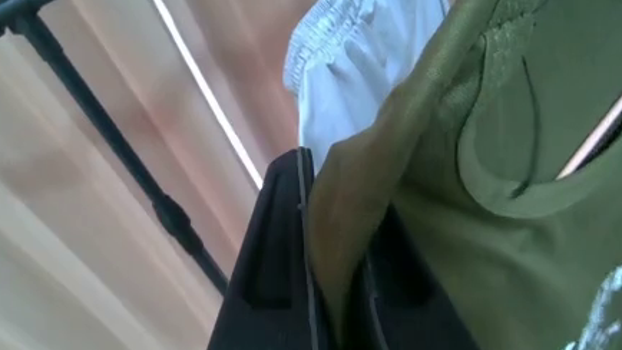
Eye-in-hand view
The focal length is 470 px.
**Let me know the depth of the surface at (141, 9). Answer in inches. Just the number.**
29.8

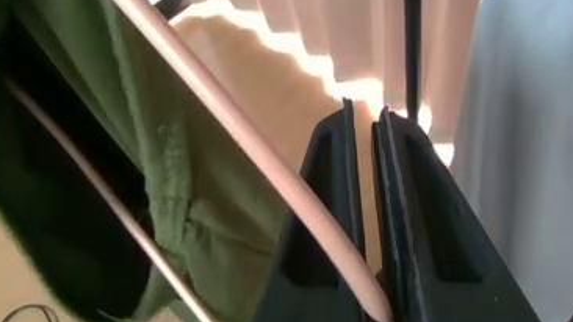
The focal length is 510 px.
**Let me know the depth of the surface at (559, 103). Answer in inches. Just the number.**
14.3

